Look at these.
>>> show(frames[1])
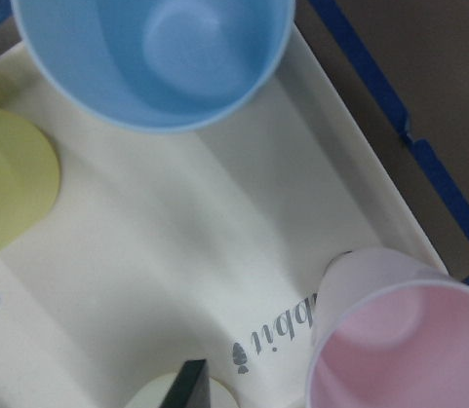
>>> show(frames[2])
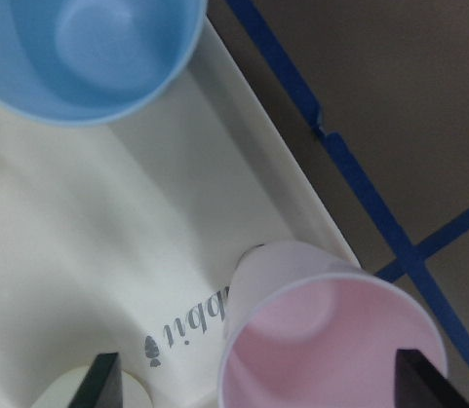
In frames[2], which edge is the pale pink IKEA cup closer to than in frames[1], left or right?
left
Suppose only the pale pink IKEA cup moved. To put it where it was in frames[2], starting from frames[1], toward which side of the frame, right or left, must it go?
left
